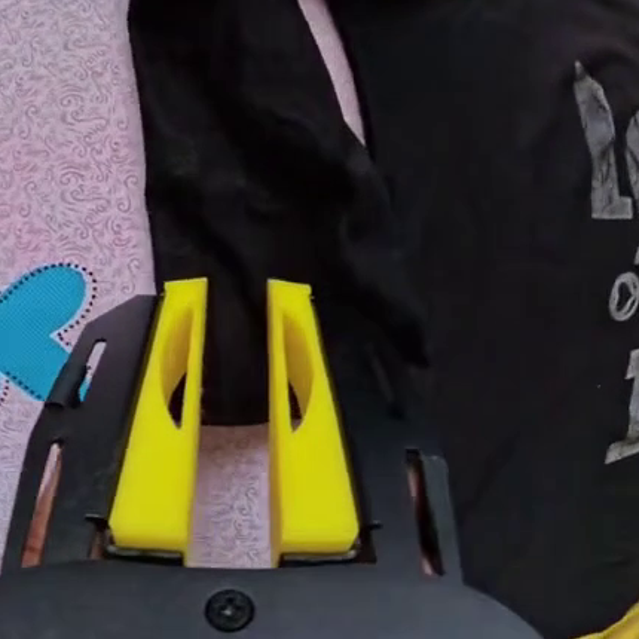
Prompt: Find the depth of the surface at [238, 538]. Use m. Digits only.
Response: 0.228

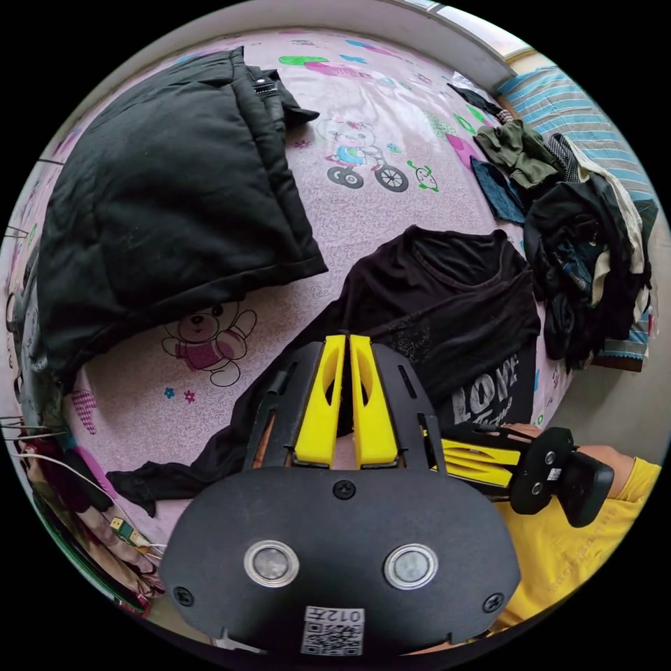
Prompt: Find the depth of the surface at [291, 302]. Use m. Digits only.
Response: 0.236

